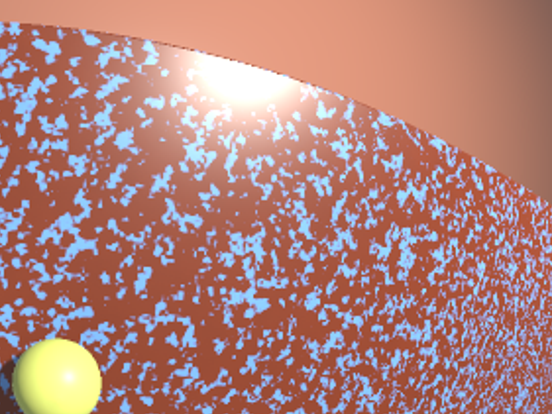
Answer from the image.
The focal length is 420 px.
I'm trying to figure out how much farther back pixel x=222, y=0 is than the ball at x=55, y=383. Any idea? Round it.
0.82 metres
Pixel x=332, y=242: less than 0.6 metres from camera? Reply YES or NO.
YES
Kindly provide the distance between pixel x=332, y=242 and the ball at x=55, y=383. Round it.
0.18 metres
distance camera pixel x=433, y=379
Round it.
0.33 metres
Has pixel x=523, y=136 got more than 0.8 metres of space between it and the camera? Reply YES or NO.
YES
